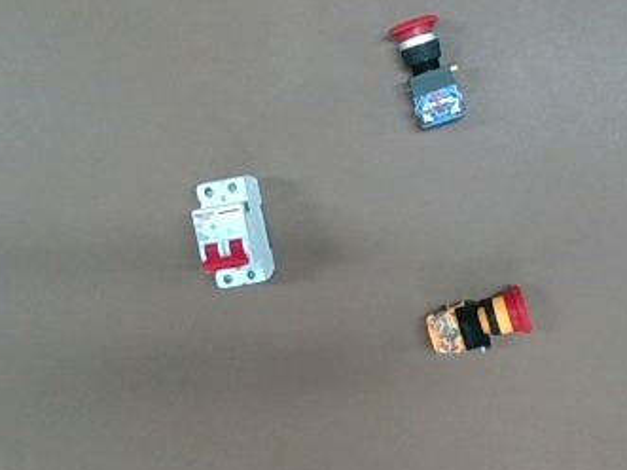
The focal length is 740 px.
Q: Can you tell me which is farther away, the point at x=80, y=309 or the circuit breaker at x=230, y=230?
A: point at x=80, y=309
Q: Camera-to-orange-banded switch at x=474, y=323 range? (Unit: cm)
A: 54.2
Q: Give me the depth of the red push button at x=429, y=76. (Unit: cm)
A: 52.4
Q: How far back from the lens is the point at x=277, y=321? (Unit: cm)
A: 59.2
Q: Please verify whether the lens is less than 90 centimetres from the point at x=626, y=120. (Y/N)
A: Y
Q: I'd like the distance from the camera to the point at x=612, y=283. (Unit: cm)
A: 54.8
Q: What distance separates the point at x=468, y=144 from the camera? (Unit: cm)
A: 55.3
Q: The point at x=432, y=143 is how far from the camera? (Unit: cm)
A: 55.7
